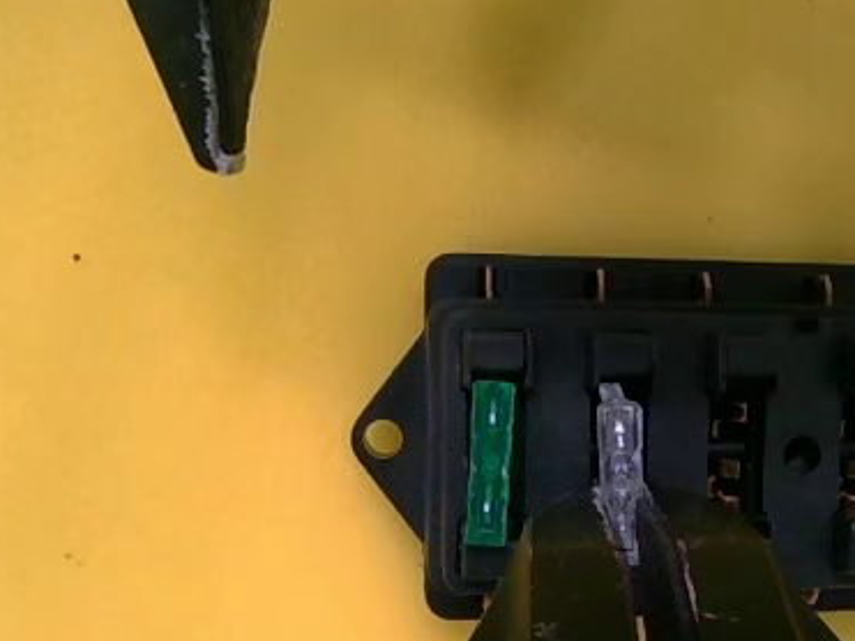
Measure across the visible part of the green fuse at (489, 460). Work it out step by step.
Actual span: about 1.9 cm
Opposite edges: (484, 548), (494, 380)
Span in the image = sqrt((494 - 484)^2 + (548 - 380)^2) = 168 px
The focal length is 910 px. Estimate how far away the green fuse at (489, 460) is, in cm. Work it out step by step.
Distance = focal length * actual span / span in the image = 910 * 1.9 / 168 = 10.3 cm
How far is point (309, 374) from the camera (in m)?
0.13
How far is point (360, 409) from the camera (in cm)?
12.8
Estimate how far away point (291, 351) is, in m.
0.13
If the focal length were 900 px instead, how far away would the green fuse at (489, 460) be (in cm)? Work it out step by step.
Distance = focal length * actual span / span in the image = 900 * 1.9 / 168 = 10.2 cm
